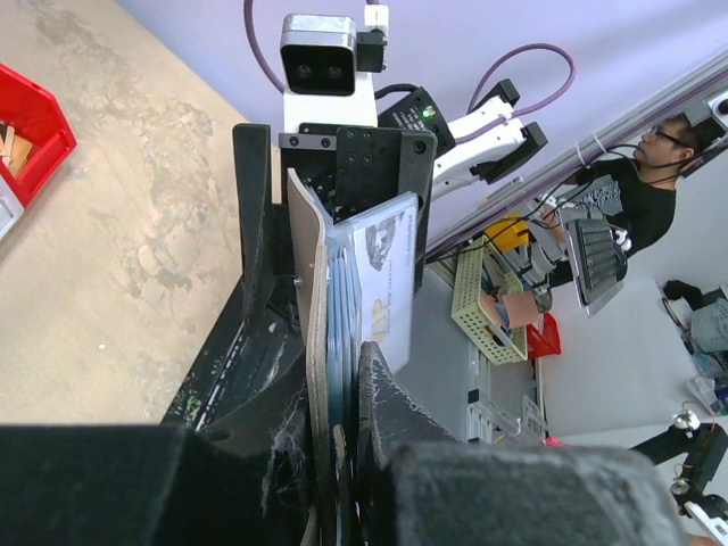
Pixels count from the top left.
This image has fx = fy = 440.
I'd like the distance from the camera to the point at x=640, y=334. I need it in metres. The camera is 2.899 m from the point at x=640, y=334.
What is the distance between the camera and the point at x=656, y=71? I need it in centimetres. It's roughly 71.5 cm from the lens.
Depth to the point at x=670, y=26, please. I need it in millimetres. 671 mm from the camera.
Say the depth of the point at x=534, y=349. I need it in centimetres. Somewhere near 329.9 cm.
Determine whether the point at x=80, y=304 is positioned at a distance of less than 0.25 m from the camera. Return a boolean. false
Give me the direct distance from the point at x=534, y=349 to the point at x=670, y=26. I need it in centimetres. roughly 289.1 cm
